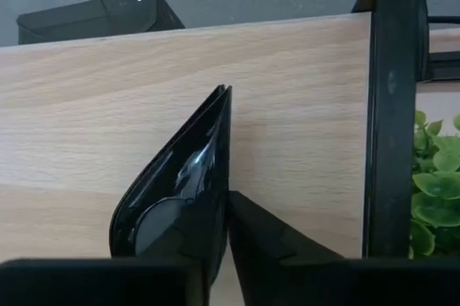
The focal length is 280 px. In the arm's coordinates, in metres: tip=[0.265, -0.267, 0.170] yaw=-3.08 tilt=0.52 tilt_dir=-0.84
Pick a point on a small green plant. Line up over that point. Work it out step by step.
Small green plant: pixel (439, 170)
Where the gripper would land: (230, 198)
Offset right in the picture ~ 0.085 m
Offset up in the picture ~ 0.014 m
Picture right, in the arm's axes = (cos(yaw), sin(yaw)) = (cos(-3.08), sin(-3.08)) = (-0.998, -0.062)
Picture up, in the arm's axes = (-sin(yaw), cos(yaw)) = (0.062, -0.998)
Move = offset right * picture right + offset up * picture up = 0.085 * (-0.998, -0.062) + 0.014 * (0.062, -0.998) = (-0.084, -0.019) m
Goal = tip + move = (0.265, -0.267) + (-0.084, -0.019) = (0.181, -0.286) m
Length of the move = sqrt((-0.084)**2 + (-0.019)**2) = 0.086 m
Lined up before moving (within 0.02 m)? 0.086 >= 0.02, so no
